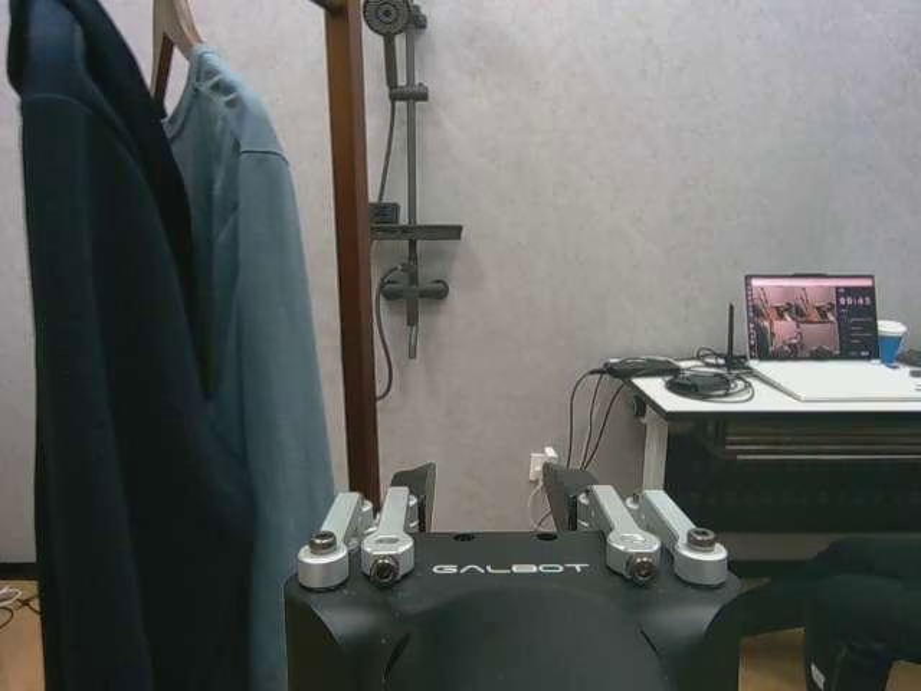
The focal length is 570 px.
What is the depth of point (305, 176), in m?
1.58
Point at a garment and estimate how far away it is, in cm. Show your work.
Position in the image: (266, 399)
Opposite edges: (209, 372), (315, 356)
Span in the image = sqrt((315 - 209)^2 + (372 - 356)^2) = 107 px
Real span: about 7.5 cm
Distance from the camera = focal length * real span / span in the image = 570 * 7.5 / 107 = 40.0 cm
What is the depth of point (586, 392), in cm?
170.2
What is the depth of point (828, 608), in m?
0.95
